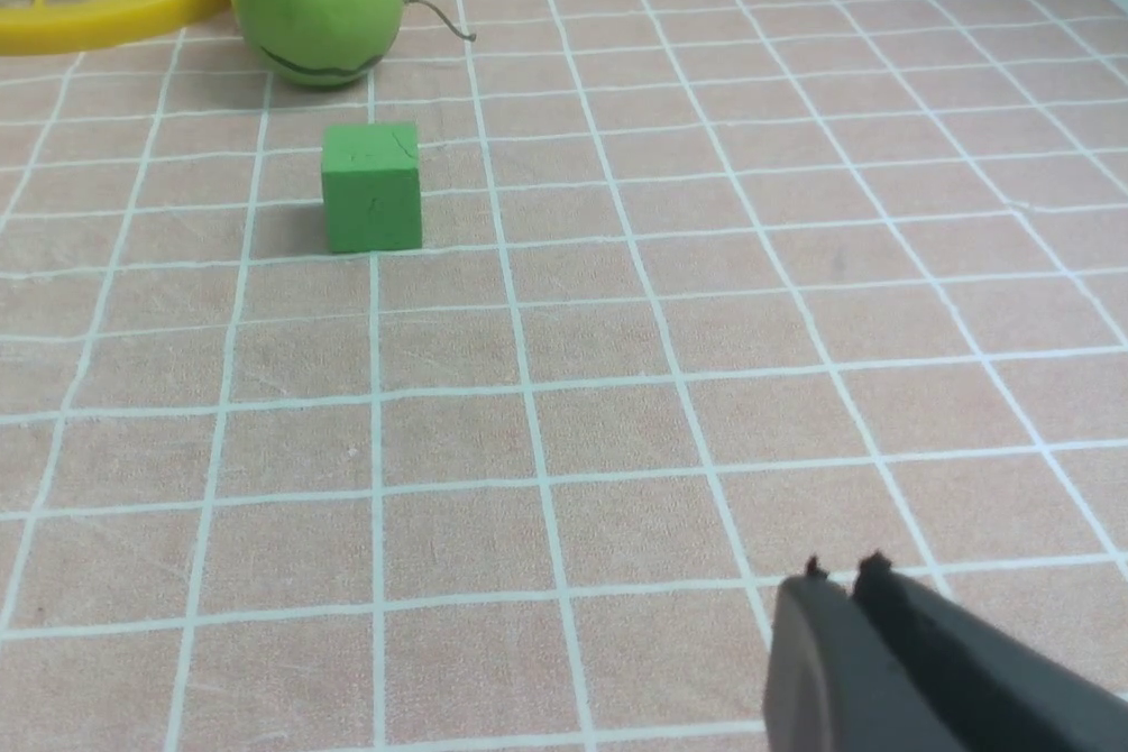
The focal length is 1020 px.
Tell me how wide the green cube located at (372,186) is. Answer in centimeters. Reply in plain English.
The width of the green cube located at (372,186) is 3.6 cm.
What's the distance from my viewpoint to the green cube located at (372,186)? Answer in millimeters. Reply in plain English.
Seen from the camera, the green cube located at (372,186) lies at a depth of 369 mm.
